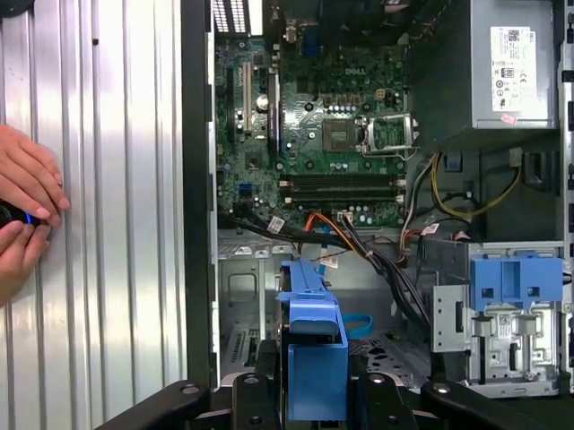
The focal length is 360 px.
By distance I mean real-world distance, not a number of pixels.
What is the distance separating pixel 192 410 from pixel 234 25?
434 mm

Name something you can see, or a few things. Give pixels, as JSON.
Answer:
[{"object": "loose cables", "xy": [369, 245]}]

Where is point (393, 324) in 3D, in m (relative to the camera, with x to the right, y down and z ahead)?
(0.147, 0.143, 0.484)

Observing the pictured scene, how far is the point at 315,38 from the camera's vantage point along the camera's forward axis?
430mm

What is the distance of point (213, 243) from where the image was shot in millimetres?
304

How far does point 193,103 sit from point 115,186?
232mm

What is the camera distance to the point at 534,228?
0.364m

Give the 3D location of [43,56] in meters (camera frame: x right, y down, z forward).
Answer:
(-0.316, -0.214, 0.459)

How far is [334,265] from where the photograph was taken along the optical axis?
420mm

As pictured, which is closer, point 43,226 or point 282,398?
point 282,398

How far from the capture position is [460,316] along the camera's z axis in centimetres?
32.1

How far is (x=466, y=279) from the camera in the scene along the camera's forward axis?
32.6cm

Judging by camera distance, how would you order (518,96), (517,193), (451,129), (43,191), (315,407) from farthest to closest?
(43,191) > (517,193) > (451,129) > (518,96) > (315,407)

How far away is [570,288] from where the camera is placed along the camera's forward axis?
0.322 metres

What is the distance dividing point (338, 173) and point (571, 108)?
24.1 centimetres

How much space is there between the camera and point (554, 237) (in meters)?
0.334

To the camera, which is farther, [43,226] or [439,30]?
[43,226]

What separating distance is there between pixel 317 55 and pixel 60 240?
1.356 ft
